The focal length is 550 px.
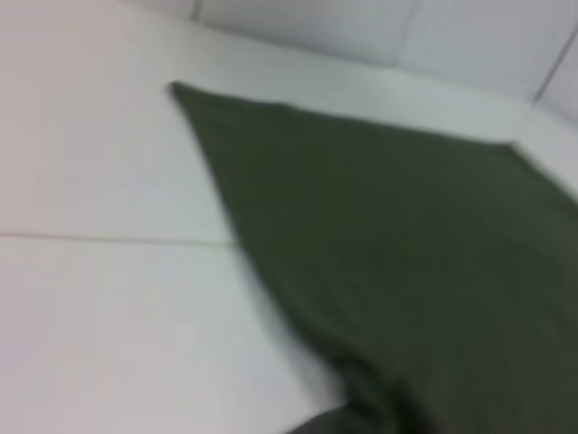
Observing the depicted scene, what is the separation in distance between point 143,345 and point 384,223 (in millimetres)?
264

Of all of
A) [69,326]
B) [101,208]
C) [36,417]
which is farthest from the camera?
[101,208]

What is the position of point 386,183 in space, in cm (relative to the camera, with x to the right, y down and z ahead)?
(10.7, -3.9, 57.0)

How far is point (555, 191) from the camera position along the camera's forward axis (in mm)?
719

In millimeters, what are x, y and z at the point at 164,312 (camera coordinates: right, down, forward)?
(-68, 53, 319)

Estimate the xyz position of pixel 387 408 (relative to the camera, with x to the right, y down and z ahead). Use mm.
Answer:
(56, 100, 295)

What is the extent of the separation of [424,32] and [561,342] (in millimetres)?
741

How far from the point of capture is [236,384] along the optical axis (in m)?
0.292

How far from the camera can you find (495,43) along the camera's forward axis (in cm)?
108.5

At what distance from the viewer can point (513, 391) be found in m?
0.349

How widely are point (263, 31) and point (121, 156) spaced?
538 mm

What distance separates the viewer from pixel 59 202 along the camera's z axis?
0.371 meters

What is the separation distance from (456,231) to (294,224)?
0.587ft

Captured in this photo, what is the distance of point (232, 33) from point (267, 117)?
0.346 metres

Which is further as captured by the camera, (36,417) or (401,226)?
(401,226)

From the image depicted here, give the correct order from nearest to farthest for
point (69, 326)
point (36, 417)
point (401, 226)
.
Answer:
point (36, 417) < point (69, 326) < point (401, 226)

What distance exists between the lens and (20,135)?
42.4cm

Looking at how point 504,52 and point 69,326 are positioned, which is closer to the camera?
point 69,326

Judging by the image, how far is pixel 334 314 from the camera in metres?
0.359

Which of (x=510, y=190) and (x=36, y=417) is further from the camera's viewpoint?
(x=510, y=190)

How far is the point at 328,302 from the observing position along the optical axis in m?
0.369

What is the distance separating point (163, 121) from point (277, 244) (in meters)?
0.197

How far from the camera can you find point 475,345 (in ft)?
1.243
